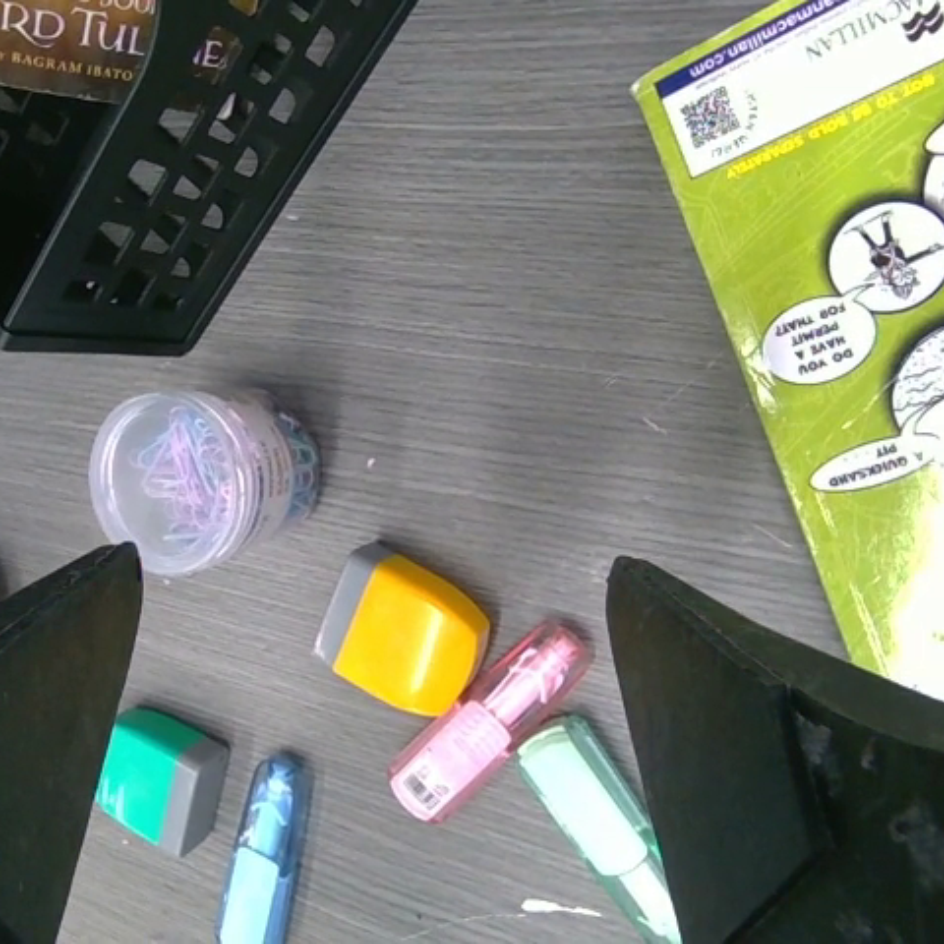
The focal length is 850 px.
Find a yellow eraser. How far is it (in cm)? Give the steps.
Pixel: (406, 628)
Edge pixels: (335, 597), (473, 672)
Span in pixels = √((473 − 335)² + (672 − 597)²) = 157 px
Real span ≈ 5.2 cm
Depth = focal length × real span / span in pixels = 850 × 5.2 / 157 = 28.2 cm
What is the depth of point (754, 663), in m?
0.094
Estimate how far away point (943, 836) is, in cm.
6.0
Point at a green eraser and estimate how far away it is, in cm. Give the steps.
Pixel: (168, 758)
Edge pixels: (143, 836), (181, 722)
Span in pixels = √((181 − 143)² + (836 − 722)²) = 120 px
Real span ≈ 4.5 cm
Depth = focal length × real span / span in pixels = 850 × 4.5 / 120 = 31.9 cm
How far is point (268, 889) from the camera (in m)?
0.321
